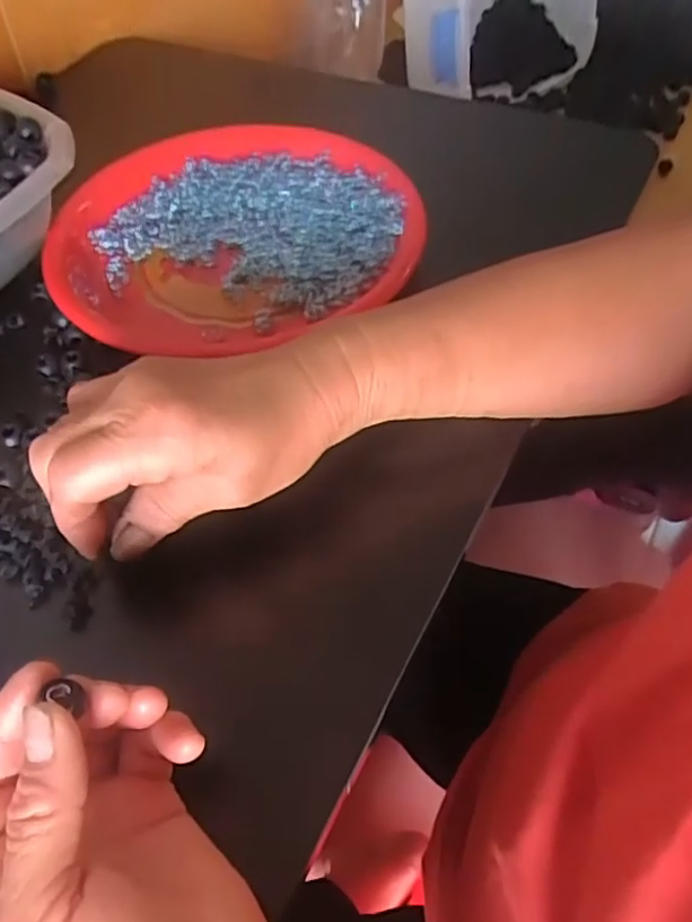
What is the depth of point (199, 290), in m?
0.413
